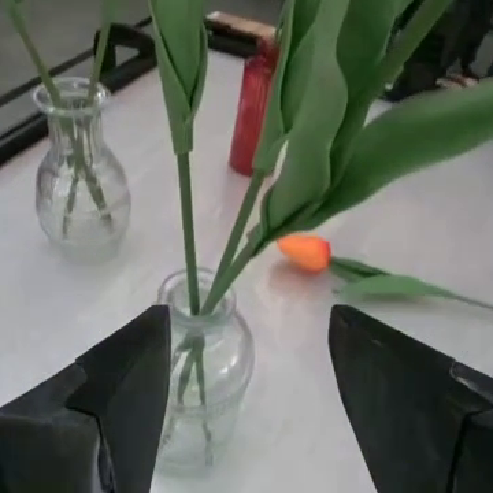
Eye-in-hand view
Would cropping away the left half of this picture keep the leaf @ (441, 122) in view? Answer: yes
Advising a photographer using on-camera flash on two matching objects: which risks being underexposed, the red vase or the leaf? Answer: the red vase
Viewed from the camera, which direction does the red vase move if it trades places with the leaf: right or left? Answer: right
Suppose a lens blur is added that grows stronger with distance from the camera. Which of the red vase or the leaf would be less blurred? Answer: the leaf
